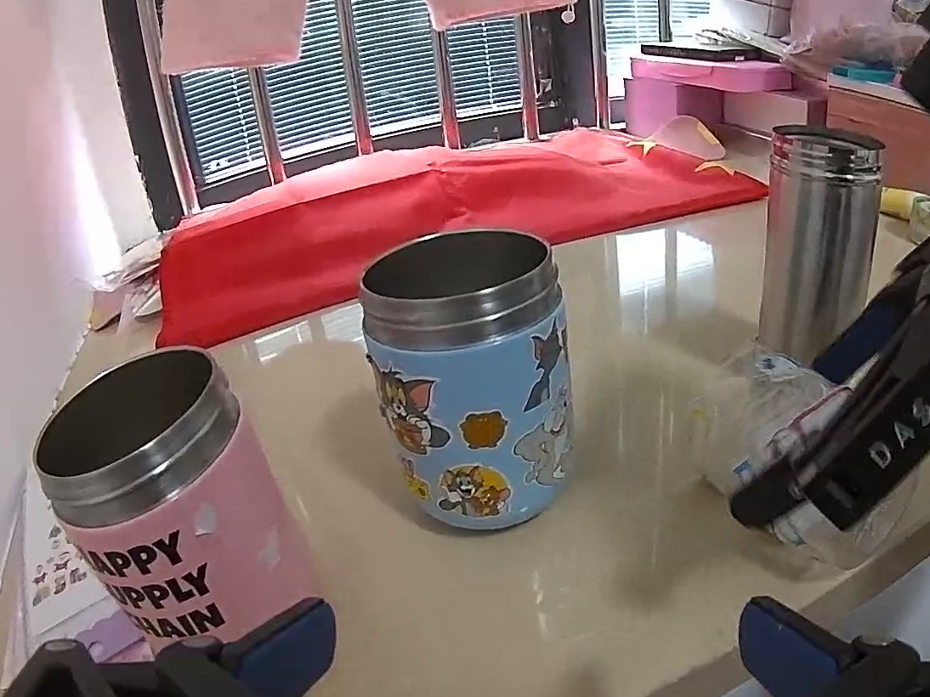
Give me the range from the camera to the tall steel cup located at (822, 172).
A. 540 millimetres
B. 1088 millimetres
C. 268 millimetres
C. 268 millimetres
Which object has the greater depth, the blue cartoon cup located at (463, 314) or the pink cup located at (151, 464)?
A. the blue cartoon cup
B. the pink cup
A. the blue cartoon cup
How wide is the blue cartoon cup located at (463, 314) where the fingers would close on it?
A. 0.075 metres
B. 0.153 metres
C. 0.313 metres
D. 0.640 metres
A. 0.075 metres
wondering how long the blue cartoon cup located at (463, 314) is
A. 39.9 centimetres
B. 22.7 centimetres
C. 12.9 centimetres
C. 12.9 centimetres
